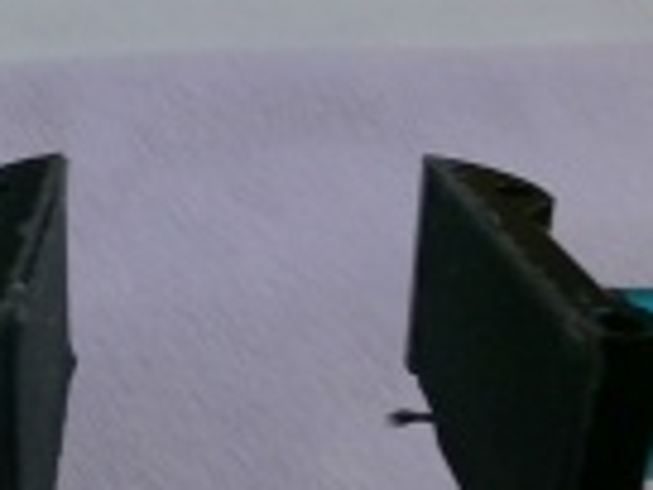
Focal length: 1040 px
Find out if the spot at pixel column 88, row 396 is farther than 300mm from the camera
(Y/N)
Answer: N
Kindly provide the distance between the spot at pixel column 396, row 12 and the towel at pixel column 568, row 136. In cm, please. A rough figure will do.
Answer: roughly 5cm
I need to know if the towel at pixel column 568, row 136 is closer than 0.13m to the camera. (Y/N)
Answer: N
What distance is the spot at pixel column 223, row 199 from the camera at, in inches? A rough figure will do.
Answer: roughly 8in
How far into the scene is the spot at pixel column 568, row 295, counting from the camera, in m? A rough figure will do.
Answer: roughly 0.08m
